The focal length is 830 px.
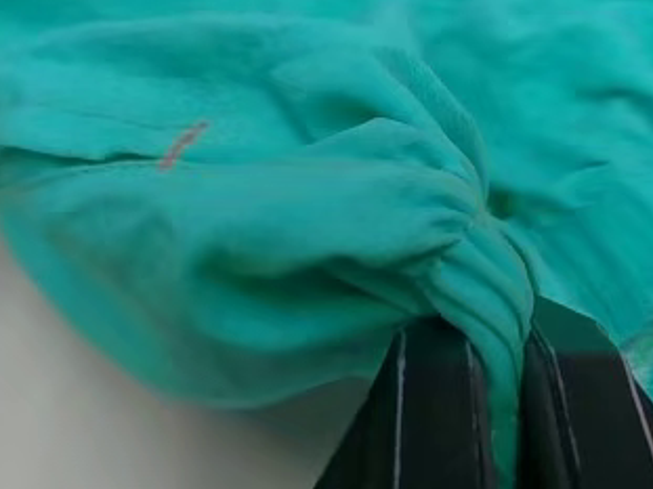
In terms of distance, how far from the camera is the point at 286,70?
0.139 m

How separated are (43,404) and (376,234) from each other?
0.441 ft

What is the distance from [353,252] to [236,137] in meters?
0.057

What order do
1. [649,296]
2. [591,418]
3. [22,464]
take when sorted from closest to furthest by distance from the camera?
[591,418]
[649,296]
[22,464]

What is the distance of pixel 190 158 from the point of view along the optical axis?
0.136 m

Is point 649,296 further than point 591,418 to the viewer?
Yes

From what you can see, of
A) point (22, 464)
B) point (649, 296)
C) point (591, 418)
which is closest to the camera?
point (591, 418)

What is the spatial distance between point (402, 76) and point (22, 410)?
0.399 feet

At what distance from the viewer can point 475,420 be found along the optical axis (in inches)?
2.65

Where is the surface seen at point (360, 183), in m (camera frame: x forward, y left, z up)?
(0.090, -0.004, 0.007)

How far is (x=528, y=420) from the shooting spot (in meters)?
0.071

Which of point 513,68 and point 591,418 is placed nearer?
point 591,418

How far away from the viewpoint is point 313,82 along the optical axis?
0.133 metres

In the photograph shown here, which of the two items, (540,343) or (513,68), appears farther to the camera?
(513,68)

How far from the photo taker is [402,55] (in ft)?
0.437

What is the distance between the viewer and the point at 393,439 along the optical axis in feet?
0.218

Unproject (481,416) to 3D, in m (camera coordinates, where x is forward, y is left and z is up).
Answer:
(0.068, -0.013, -0.014)

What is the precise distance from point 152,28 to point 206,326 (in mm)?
77

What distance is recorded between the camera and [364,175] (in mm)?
91

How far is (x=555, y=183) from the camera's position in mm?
149

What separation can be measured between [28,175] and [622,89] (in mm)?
113

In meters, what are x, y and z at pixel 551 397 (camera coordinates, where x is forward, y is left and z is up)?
(0.070, -0.020, -0.013)

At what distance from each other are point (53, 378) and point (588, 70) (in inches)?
5.40
